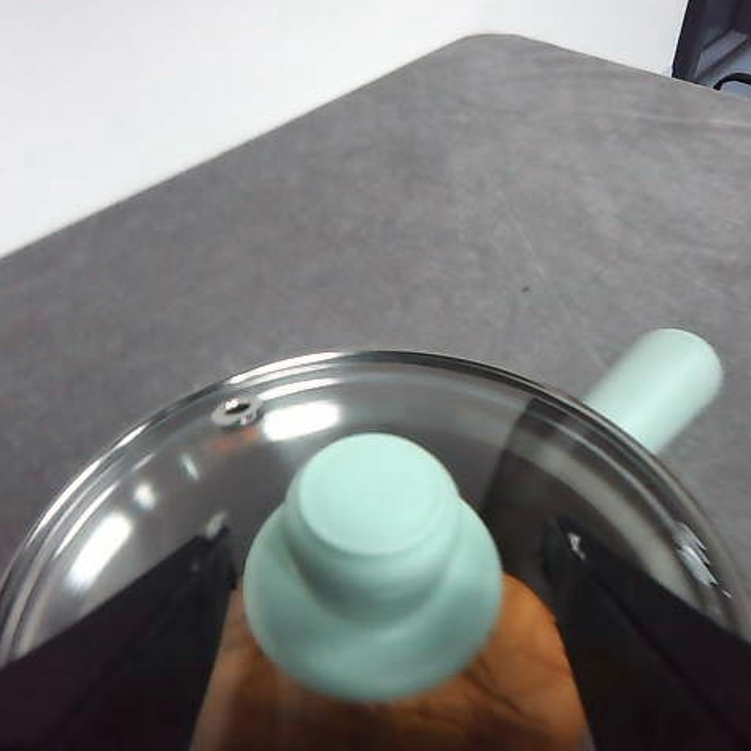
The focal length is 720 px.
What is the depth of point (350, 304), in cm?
45.0
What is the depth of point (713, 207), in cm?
53.2
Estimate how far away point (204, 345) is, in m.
0.42
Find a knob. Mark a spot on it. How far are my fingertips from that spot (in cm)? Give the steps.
Where the fingertips would meet: at (397, 544), depth ~ 12.3 cm
Knob: at (372, 564), depth ~ 11.6 cm
Ahead = object depth - fingertip depth = 11.6 - 12.3 = -0.7 cm
Right of the fingertips ~ -0.4 cm
Down from the fingertips ~ 0.2 cm
Straight-line distance = sqrt(ahead**2 + right**2 + down**2) = sqrt((-0.7)**2 + (-0.4)**2 + 0.2**2) = 0.8 cm
